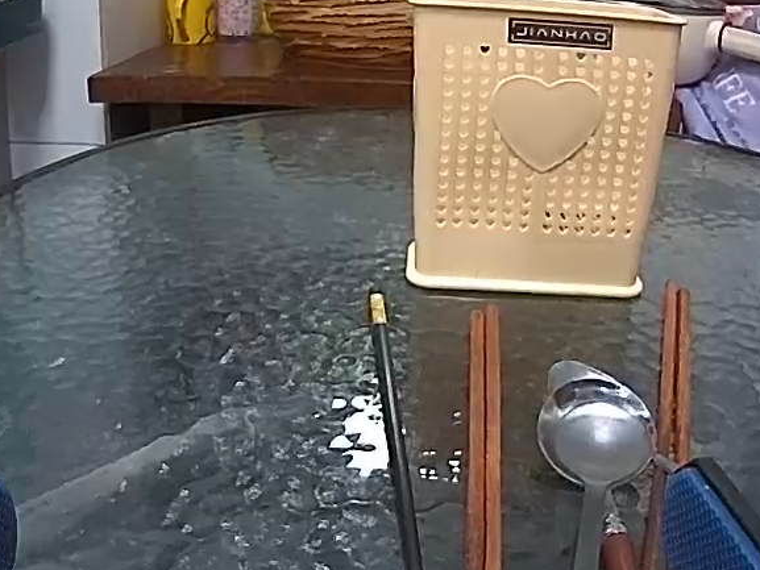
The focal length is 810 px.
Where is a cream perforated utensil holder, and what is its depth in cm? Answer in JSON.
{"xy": [543, 104], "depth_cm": 39.9}
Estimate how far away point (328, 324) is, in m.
0.407
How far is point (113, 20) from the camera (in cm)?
114.1
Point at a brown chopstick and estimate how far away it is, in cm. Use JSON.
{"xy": [491, 317], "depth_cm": 40.0}
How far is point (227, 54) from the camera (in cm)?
121.3
